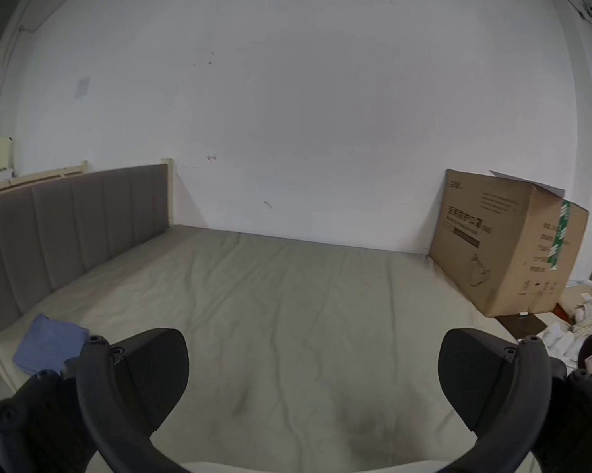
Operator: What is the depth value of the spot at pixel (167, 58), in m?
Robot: Looks like 0.941 m.
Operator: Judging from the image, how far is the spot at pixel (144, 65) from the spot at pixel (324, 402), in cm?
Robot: About 184.1 cm, straight-line.
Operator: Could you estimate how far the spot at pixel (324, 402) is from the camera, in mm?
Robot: I'd say 355 mm.
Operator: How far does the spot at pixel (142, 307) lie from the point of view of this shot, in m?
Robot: 0.534 m.
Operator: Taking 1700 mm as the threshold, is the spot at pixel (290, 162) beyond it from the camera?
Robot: no
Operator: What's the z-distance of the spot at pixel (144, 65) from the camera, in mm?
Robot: I'd say 959 mm.
